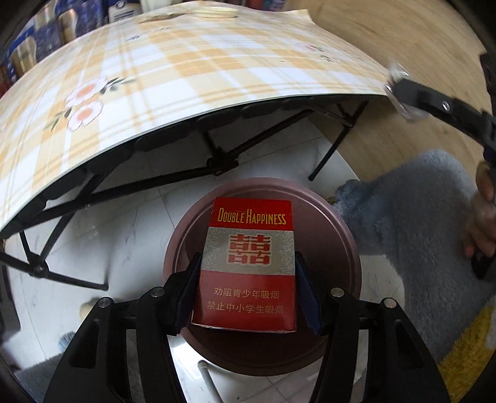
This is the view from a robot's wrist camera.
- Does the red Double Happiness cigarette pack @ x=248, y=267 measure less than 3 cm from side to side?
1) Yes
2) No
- 2)
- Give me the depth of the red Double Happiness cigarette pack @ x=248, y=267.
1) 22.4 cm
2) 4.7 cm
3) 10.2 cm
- 3)
